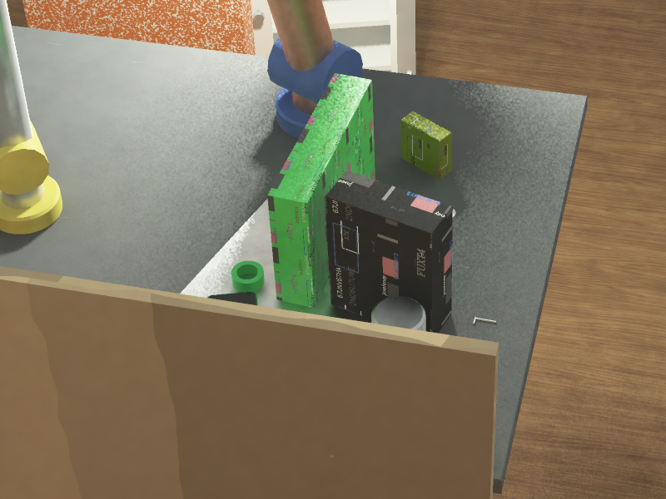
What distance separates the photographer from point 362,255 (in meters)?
2.373

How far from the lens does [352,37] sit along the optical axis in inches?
166.94

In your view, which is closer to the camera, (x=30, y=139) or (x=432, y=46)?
(x=30, y=139)

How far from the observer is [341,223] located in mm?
2351

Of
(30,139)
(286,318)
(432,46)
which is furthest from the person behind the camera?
(432,46)

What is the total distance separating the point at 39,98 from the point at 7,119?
37.6 centimetres

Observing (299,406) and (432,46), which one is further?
(432,46)

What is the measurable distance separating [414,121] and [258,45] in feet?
4.851

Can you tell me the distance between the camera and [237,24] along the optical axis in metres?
3.750

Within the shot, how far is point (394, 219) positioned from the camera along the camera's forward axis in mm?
2295

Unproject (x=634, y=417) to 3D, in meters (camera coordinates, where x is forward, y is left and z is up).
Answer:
(3.515, -0.625, -0.349)

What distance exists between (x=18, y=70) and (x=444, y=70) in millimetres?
2062

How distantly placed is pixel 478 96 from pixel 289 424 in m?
0.983

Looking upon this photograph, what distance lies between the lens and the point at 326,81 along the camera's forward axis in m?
2.662

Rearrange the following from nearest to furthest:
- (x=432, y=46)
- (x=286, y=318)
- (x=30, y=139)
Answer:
(x=286, y=318) → (x=30, y=139) → (x=432, y=46)

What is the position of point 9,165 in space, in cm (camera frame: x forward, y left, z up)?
(252.3, 48.1, 12.6)

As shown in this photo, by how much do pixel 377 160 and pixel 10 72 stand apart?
609mm

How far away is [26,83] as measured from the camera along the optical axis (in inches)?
113.66

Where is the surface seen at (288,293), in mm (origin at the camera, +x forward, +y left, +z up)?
(2473, 65, -64)

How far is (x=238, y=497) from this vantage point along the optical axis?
2.120m

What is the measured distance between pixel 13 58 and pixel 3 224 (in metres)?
0.295

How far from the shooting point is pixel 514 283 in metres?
2.498
